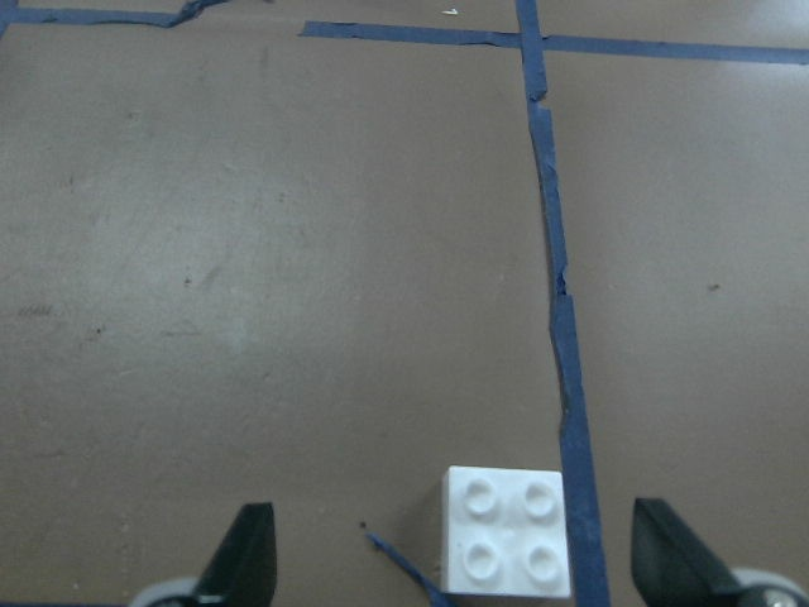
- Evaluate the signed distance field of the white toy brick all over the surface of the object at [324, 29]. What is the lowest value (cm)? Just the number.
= 19.6
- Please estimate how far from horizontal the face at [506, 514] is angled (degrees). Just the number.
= 1
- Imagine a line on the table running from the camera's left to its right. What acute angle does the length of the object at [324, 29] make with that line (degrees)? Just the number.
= 1
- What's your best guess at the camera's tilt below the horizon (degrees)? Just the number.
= 64
